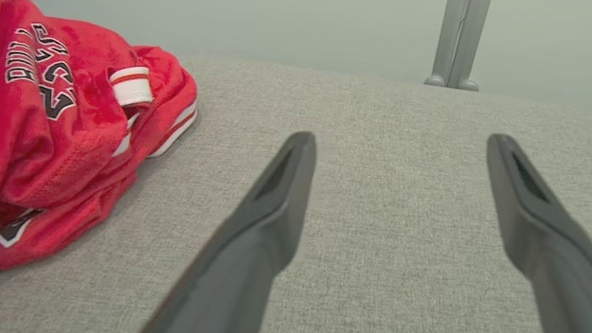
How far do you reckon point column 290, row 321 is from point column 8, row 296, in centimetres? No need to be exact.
14 cm
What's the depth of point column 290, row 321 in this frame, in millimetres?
220 mm
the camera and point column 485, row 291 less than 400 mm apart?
Yes
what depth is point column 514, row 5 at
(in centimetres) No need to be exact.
64 cm
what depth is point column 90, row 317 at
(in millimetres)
228 mm
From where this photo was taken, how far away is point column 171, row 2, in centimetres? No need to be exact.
75 cm
